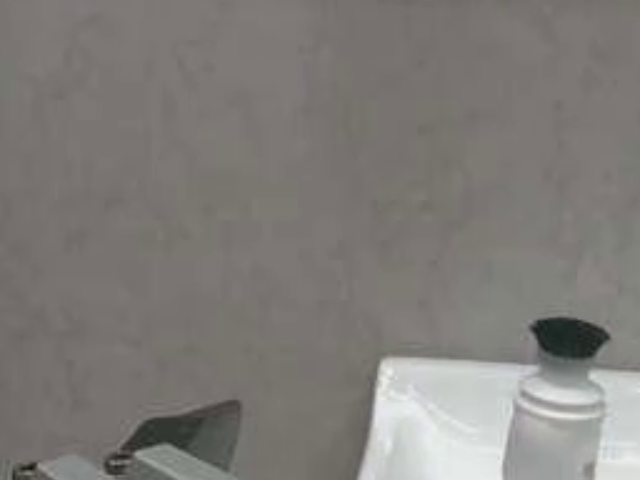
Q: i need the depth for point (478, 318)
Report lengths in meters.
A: around 0.608 m
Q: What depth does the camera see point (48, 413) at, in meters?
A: around 0.668 m
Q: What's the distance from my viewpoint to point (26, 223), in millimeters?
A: around 646 mm
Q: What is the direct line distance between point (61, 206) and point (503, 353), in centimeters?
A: around 29.5 cm
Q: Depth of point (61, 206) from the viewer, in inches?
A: around 25.2 in
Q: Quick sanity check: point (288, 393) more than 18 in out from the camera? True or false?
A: true
